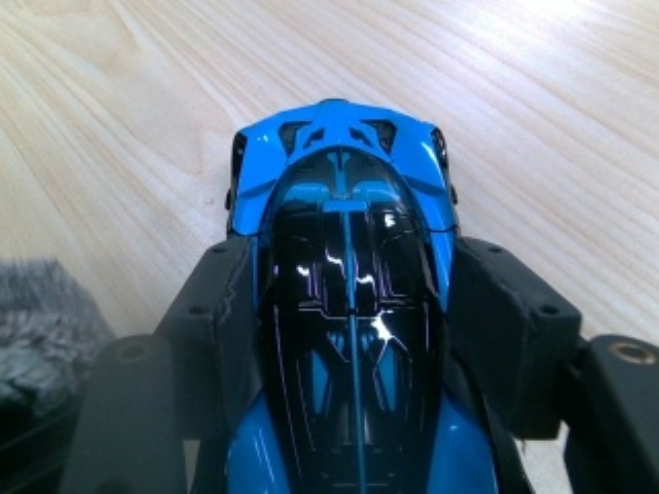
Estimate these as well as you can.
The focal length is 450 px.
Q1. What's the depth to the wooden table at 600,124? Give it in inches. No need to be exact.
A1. 7 in

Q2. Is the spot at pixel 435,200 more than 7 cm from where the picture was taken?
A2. Yes

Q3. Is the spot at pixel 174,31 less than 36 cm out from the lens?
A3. Yes

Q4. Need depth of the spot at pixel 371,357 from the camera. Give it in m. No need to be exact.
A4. 0.10 m

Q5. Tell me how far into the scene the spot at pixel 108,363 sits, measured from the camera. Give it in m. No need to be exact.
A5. 0.06 m

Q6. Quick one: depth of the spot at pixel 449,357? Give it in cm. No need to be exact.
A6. 9 cm

